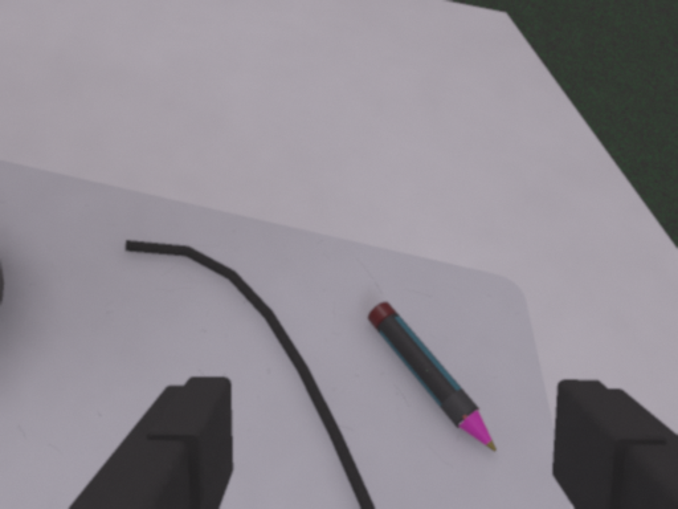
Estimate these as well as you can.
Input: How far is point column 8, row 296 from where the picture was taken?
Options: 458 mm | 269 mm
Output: 269 mm
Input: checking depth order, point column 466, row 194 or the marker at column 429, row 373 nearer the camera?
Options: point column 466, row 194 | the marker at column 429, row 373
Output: the marker at column 429, row 373
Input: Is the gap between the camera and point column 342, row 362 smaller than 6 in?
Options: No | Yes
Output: No
